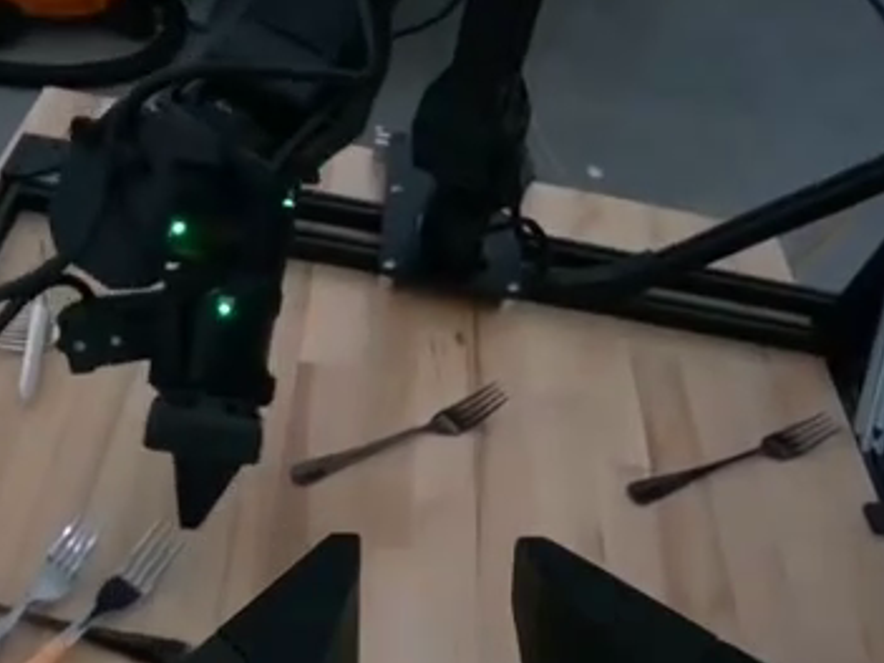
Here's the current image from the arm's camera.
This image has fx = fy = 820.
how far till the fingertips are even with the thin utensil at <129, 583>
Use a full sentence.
In the gripper's forward direction, the gap from the tips to the thin utensil at <129, 583> measures 33.7 cm.
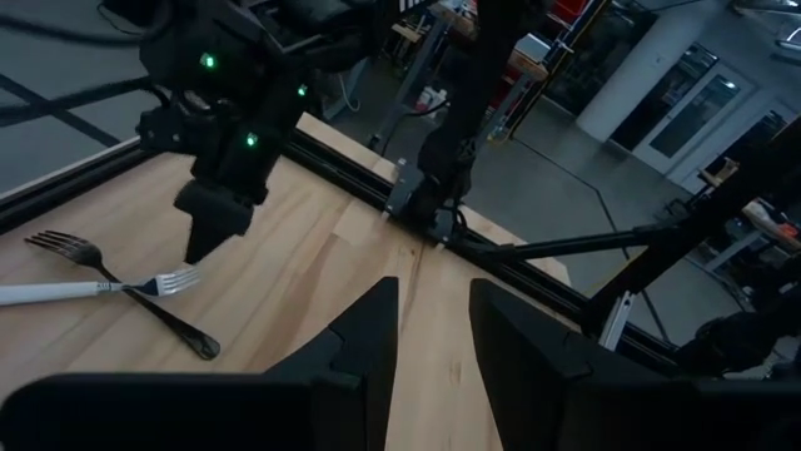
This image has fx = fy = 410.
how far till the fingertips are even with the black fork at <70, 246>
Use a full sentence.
In the gripper's forward direction, the gap from the tips to the black fork at <70, 246> measures 25.0 cm.
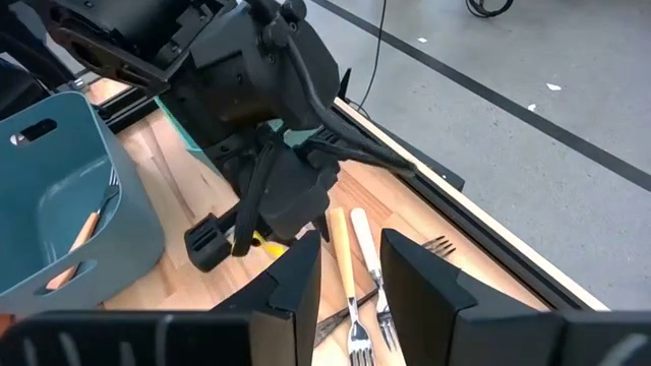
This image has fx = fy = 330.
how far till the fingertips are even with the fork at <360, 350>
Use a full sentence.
In the gripper's forward direction, the gap from the tips to the fork at <360, 350> measures 15.4 cm.
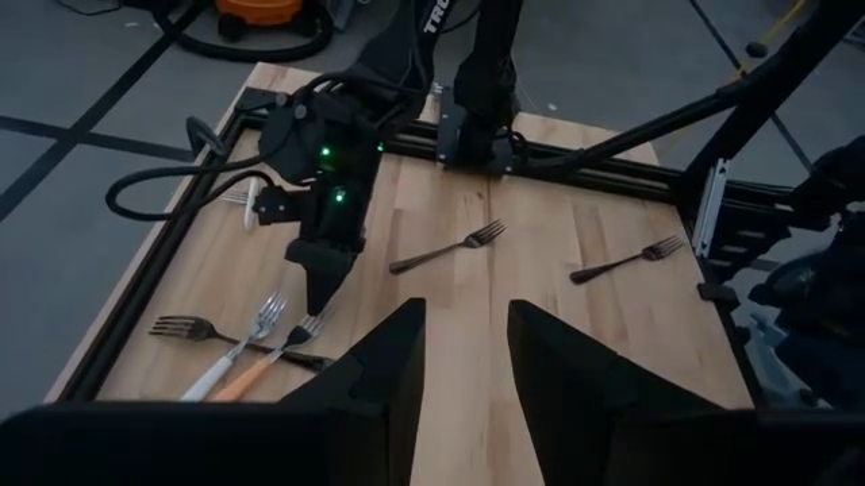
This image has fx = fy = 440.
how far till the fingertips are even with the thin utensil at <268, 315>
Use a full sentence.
In the gripper's forward direction, the gap from the tips to the thin utensil at <268, 315> measures 34.1 cm.
